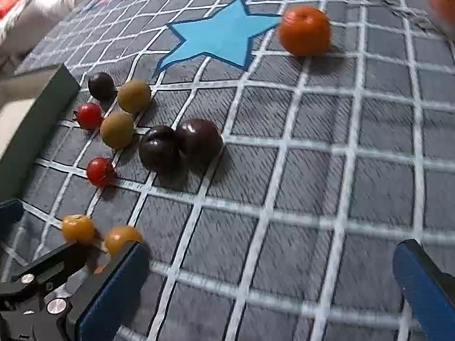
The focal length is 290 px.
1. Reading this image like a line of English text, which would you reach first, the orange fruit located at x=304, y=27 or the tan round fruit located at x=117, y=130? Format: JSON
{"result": "the tan round fruit"}
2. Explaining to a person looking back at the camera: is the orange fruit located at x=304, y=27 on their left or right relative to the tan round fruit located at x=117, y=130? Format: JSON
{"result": "left"}
